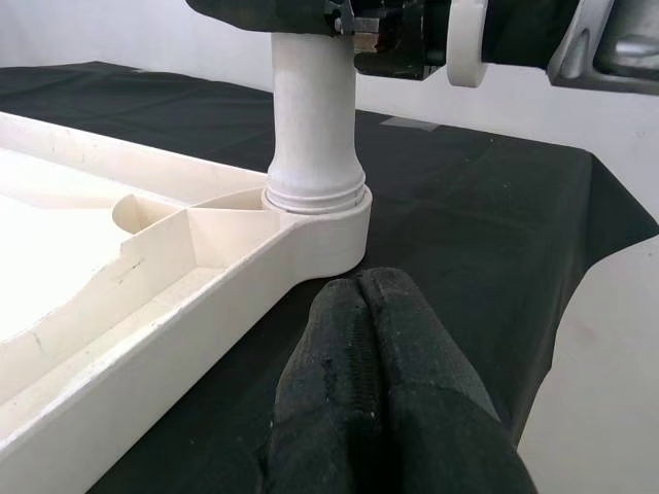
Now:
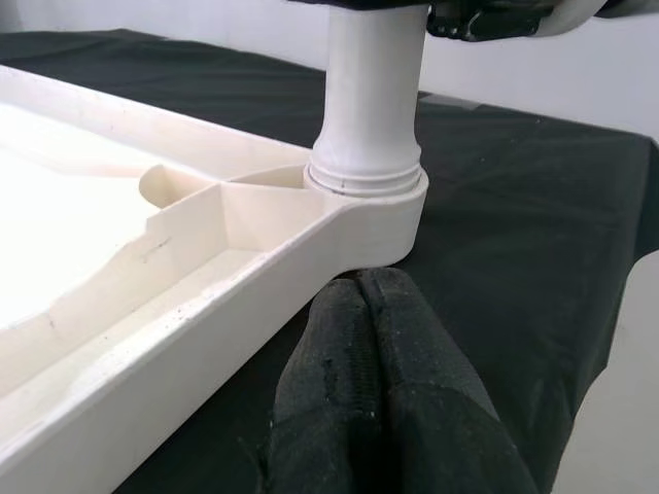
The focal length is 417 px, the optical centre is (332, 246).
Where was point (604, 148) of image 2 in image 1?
[551, 163]
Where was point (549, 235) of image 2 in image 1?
[494, 245]
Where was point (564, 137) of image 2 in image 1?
[515, 154]
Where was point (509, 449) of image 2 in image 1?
on the gripper
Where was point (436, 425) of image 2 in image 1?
on the gripper
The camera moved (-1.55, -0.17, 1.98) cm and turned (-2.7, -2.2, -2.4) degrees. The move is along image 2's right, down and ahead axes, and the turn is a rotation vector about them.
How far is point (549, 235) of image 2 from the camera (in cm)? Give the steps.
Same point in image 1: (494, 245)
Lens distortion: small
Corrected for the turn = (494, 245) rotated by (2.7, 2.2, 2.4) degrees = (513, 232)
Parallax in x = 513 - 549 = -36 px
Pixels from centre = 513 - 332 = 181 px
Depth = (focal length · move right - pixels from centre · move ahead) / parallax = (417 · (-1.55) - 181 · 1.98) / (-36) = (-646.35 - 358.38) / (-36) = -1004.73 / (-36) = 27.9 cm
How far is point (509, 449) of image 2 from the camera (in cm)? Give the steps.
Same point in image 1: it moves with the camera, so can't triangulate
Depth ≈ 5.8 cm
